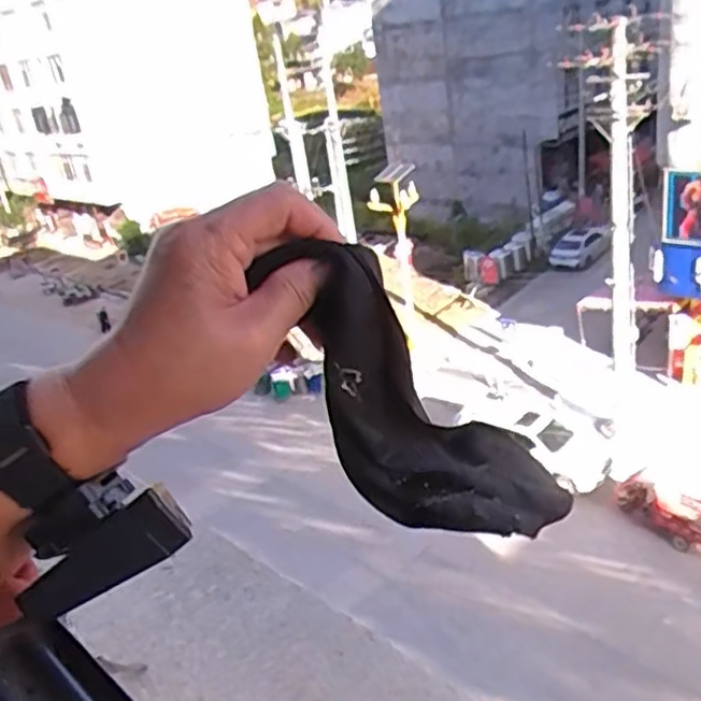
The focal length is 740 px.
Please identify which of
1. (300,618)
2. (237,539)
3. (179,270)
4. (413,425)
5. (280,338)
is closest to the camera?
(179,270)

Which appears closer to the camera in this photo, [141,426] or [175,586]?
[141,426]

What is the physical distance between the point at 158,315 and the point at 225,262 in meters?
0.037

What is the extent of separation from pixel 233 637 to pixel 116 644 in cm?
7.4

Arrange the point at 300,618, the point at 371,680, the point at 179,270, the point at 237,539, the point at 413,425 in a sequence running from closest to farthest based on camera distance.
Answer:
the point at 179,270 → the point at 413,425 → the point at 371,680 → the point at 300,618 → the point at 237,539

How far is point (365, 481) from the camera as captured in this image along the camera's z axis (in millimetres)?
346

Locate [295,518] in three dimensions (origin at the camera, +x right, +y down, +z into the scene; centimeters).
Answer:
(-4.0, 12.3, 53.9)

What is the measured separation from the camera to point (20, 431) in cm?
29.0

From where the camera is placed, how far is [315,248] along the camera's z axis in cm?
32.7

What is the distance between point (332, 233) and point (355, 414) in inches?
3.24

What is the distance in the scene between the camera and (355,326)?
1.106 ft

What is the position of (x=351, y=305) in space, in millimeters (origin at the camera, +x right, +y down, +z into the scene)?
(0, -20, 336)

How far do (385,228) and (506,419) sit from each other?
0.472ft

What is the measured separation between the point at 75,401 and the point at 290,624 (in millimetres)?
259

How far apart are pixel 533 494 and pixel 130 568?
0.187 m

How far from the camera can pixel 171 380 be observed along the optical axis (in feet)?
0.927

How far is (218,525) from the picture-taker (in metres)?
0.541

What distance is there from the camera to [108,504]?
0.303m

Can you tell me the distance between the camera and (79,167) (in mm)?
272

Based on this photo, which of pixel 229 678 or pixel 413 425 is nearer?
pixel 413 425

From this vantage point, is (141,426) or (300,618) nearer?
(141,426)

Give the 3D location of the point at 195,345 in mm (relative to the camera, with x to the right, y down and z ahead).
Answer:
(-60, -2, 287)

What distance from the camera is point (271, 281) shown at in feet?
1.066
